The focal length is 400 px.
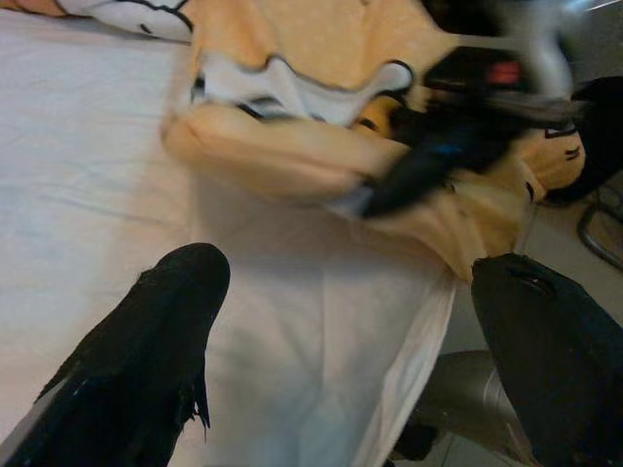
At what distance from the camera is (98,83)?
334 mm

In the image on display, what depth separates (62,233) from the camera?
260 millimetres

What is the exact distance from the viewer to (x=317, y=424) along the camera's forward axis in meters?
0.256

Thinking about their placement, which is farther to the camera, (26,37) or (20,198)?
(26,37)

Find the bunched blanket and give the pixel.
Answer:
(293,146)

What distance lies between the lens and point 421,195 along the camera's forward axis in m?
0.201

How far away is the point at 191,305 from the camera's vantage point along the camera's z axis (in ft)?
0.260

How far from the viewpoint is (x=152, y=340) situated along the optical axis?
0.212 feet

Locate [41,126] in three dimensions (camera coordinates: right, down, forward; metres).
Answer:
(-0.208, -0.083, 0.300)

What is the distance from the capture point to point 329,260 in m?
0.297

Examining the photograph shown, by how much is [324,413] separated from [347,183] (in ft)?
0.518

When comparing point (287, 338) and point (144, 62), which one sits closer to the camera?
point (287, 338)

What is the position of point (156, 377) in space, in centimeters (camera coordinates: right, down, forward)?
(-2.6, 2.4, 6.6)

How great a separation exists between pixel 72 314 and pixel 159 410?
0.207 m

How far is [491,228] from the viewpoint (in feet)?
0.918

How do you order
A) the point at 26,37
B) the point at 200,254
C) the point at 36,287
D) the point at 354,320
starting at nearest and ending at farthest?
the point at 200,254
the point at 36,287
the point at 354,320
the point at 26,37

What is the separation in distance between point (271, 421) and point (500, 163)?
206 mm

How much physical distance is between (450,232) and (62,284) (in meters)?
0.253
